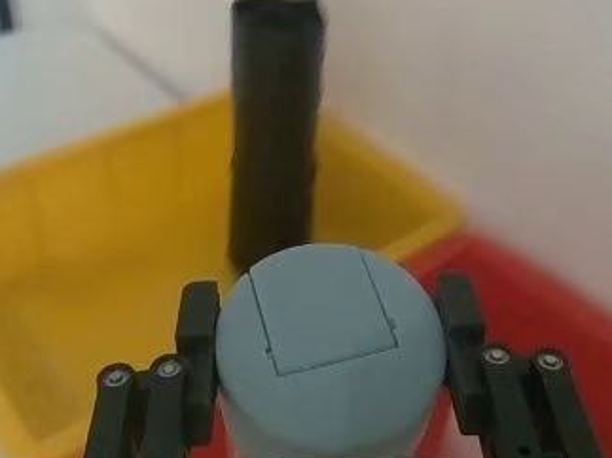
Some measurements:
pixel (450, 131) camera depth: 38.2 cm
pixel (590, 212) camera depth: 33.4 cm
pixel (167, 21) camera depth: 58.2 cm
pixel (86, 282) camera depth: 43.5 cm
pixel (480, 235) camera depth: 37.9 cm
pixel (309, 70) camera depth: 34.1 cm
